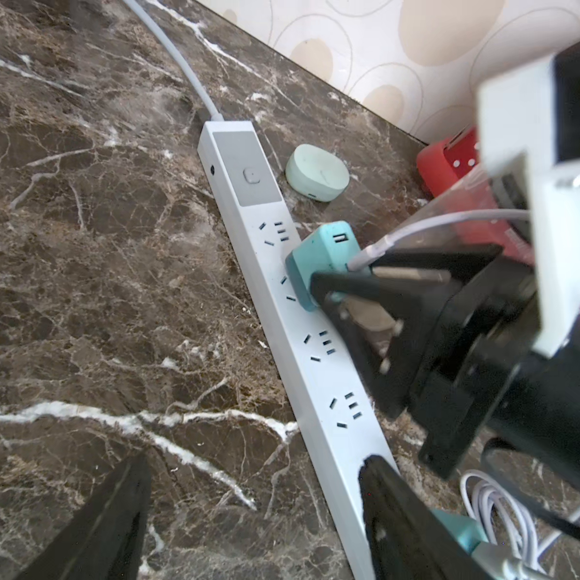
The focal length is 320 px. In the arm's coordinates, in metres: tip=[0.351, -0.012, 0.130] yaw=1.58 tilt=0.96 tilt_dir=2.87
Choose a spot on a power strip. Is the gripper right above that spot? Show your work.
Power strip: at (340, 429)
Going straight down, the gripper lands at: (179, 462)
Gap right in the picture ≈ 0.096 m
Gap up in the picture ≈ 0.017 m
Picture right, in the arm's axes = (cos(yaw), sin(yaw)) = (cos(1.58), sin(1.58)) = (-0.009, 1.000)
Picture up, in the arm's axes = (-sin(yaw), cos(yaw)) = (-1.000, -0.009)
Move = gap right · picture right + gap up · picture up = 0.096 · (-0.009, 1.000) + 0.017 · (-1.000, -0.009) = (-0.018, 0.096) m
Target = tip + move = (0.351, -0.012) + (-0.018, 0.096) = (0.333, 0.084) m
Distance to move = √((-0.018)² + 0.096²) = 0.098 m
Lined up (within 0.02 m)? 0.098 ≥ 0.02, so no
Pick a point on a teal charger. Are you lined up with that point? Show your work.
Teal charger: at (328, 248)
Going straight down, the gripper lands at: (179, 462)
Gap right in the picture ≈ 0.066 m
Gap up in the picture ≈ 0.109 m
Picture right, in the arm's axes = (cos(yaw), sin(yaw)) = (cos(1.58), sin(1.58)) = (-0.009, 1.000)
Picture up, in the arm's axes = (-sin(yaw), cos(yaw)) = (-1.000, -0.009)
Move = gap right · picture right + gap up · picture up = 0.066 · (-0.009, 1.000) + 0.109 · (-1.000, -0.009) = (-0.110, 0.065) m
Target = tip + move = (0.351, -0.012) + (-0.110, 0.065) = (0.241, 0.053) m
Distance to move = √((-0.110)² + 0.065²) = 0.128 m
Lined up (within 0.02 m)? 0.128 ≥ 0.02, so no
